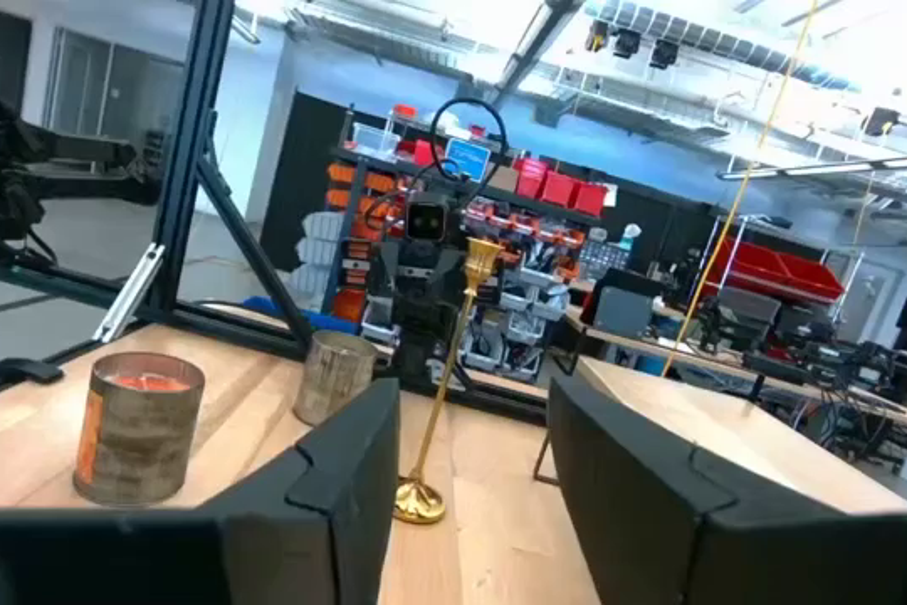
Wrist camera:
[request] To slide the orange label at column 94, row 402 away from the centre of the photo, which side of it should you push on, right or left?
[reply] right
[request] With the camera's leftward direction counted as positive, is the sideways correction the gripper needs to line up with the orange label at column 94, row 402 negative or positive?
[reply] positive
